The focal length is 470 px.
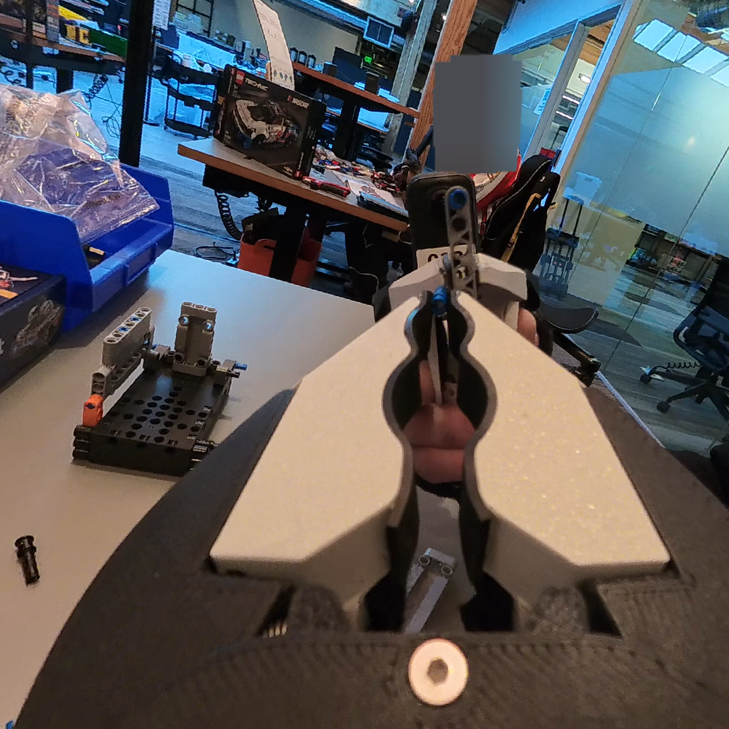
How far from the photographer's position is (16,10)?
248.7 cm

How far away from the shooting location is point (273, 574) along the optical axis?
0.220ft

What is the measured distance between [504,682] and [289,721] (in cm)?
2.2

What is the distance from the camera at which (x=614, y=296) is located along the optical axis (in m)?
3.06

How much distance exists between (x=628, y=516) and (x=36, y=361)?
0.43 m

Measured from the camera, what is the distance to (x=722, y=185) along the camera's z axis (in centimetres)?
208.2

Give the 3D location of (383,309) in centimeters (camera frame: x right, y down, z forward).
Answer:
(1.2, -2.8, 23.4)

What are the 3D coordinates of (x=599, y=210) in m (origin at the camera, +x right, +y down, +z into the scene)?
(1.782, -1.171, 3.245)

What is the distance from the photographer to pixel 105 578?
0.228ft

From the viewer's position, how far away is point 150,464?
325 millimetres

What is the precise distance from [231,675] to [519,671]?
1.18 inches

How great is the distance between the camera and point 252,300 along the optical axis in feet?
1.95

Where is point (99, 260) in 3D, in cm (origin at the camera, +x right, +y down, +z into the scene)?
(-28.0, -11.7, 56.6)

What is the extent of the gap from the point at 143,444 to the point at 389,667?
299mm

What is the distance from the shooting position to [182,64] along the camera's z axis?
493.9cm

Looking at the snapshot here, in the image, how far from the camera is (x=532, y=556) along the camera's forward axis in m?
0.06
